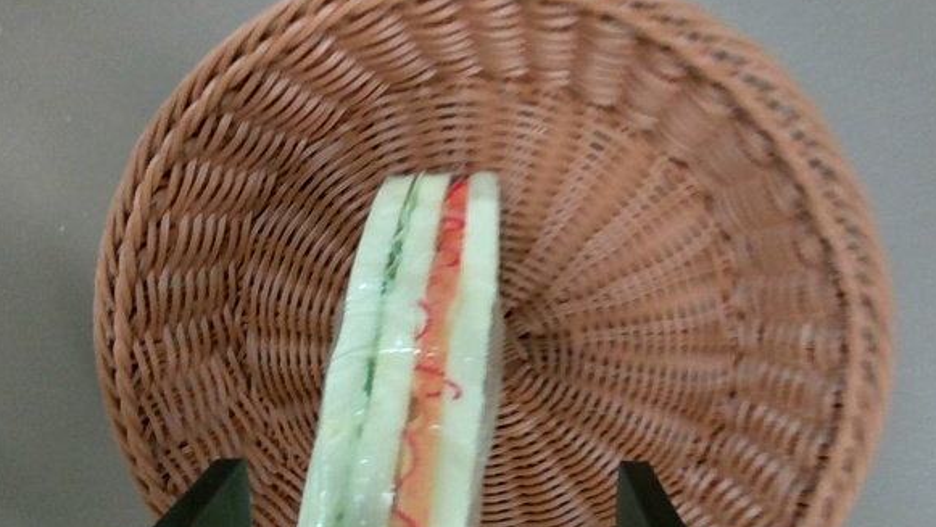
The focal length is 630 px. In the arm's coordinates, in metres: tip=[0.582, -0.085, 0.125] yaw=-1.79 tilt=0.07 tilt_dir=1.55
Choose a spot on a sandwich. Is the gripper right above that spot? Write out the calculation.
Sandwich: pixel (403, 398)
Where the gripper would land: (448, 432)
Gap right in the picture: about -0.014 m
Gap up in the picture: about 0.008 m
Picture right, in the arm's axes = (cos(yaw), sin(yaw)) = (cos(-1.79), sin(-1.79)) = (-0.217, -0.976)
Picture up, in the arm's axes = (-sin(yaw), cos(yaw)) = (0.976, -0.217)
Move = gap right * picture right + gap up * picture up = -0.014 * (-0.217, -0.976) + 0.008 * (0.976, -0.217) = (0.011, 0.012) m
New position = tip + move = (0.582, -0.085) + (0.011, 0.012) = (0.593, -0.073) m
Length of the move = sqrt(0.011^2 + 0.012^2) = 0.016 m
Lined up (within 0.02 m)? 0.016 < 0.02, so yes
